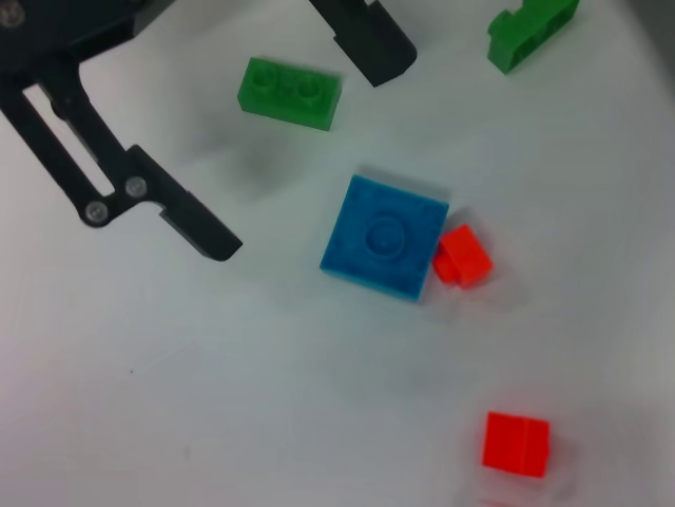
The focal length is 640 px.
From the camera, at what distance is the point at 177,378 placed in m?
0.200

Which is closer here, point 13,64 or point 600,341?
point 13,64

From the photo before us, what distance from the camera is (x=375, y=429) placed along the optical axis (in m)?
0.193

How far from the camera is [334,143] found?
0.705 ft

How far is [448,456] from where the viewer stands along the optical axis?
0.190m

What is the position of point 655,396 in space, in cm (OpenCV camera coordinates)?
(9.2, 4.1, 19.0)

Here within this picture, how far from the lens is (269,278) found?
0.206 m

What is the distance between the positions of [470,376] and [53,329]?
0.133m

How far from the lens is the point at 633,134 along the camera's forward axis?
0.682 ft

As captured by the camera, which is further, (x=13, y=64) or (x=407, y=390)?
(x=407, y=390)

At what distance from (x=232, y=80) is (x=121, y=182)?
0.094 m

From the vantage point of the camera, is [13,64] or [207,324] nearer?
[13,64]

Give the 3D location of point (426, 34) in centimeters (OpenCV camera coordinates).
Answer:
(2.9, -7.6, 22.1)

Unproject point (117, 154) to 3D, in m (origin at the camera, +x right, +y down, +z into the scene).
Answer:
(-0.049, -0.022, 0.140)

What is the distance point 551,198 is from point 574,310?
0.036m

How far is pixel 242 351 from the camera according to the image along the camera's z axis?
0.201 m

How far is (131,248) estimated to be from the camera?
0.211 m

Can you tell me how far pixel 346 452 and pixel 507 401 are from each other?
0.166 ft

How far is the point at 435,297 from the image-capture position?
0.201 meters

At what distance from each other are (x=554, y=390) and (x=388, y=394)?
0.049m
